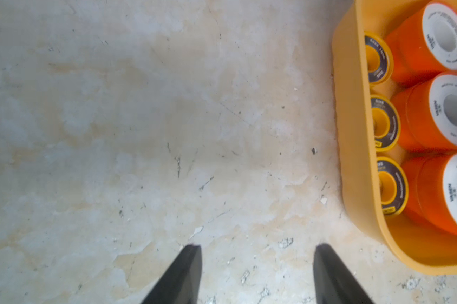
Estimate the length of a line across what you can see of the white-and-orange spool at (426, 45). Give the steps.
Physical size ~ 6.1 cm
Endpoints: (416, 12), (435, 74)
Size in the image = sqrt((435 - 416)**2 + (74 - 12)**2) = 65 px
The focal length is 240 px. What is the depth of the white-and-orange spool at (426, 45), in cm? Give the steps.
Depth = focal length * physical size / size in the image = 240 * 6.1 / 65 = 22.5 cm
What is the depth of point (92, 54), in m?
0.209
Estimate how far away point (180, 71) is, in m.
0.224
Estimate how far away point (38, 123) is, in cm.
19.1
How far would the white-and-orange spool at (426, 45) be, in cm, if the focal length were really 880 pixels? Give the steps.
Depth = focal length * physical size / size in the image = 880 * 6.1 / 65 = 82.6 cm
